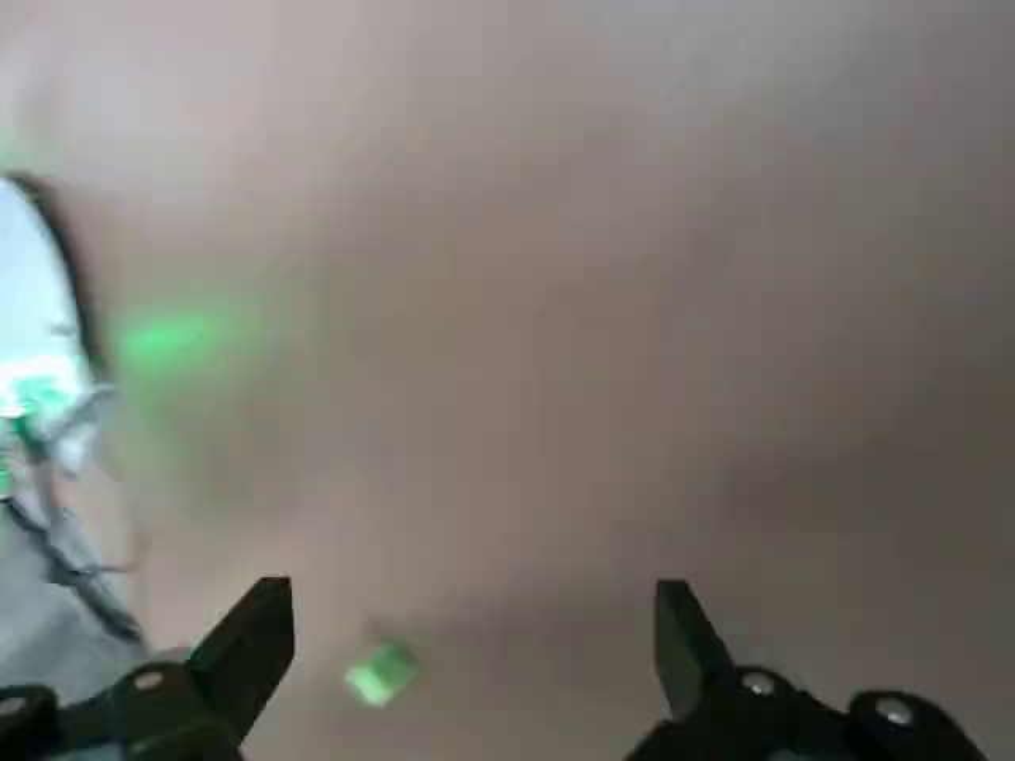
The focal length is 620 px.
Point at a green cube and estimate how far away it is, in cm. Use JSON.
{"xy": [383, 674], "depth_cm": 32.7}
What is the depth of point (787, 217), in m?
0.16
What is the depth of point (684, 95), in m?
0.17
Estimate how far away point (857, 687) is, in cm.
19.4
